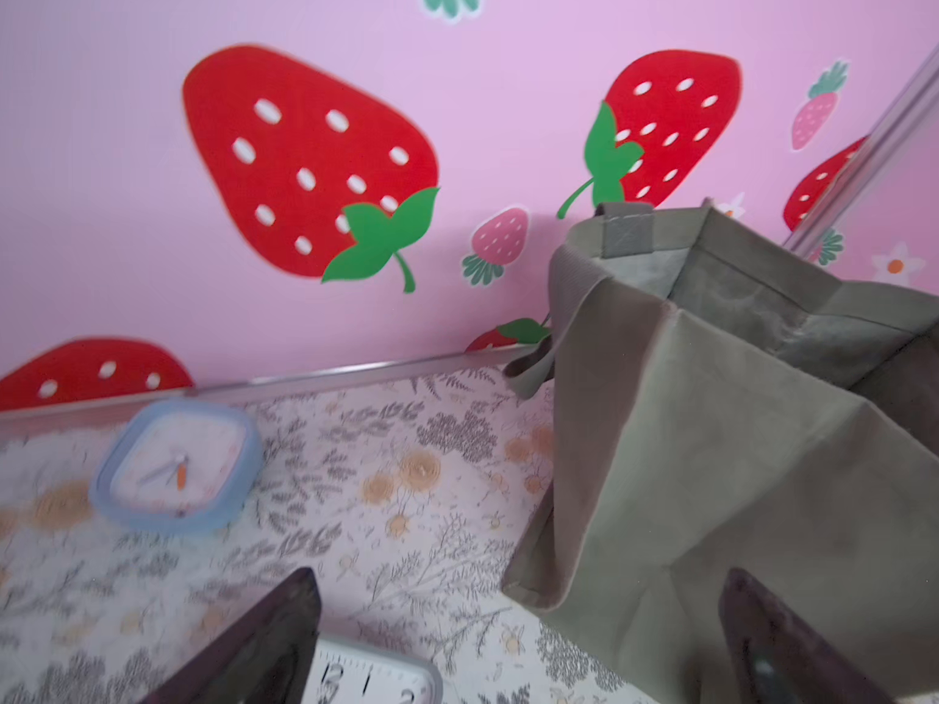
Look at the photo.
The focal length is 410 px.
Relative to the gripper, which way, right or left in the camera view, is the alarm clock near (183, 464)'s sideways misalignment? left
If something struck the alarm clock on its right as seen in the photo, would the alarm clock move toward the middle or the edge of the frame? the edge
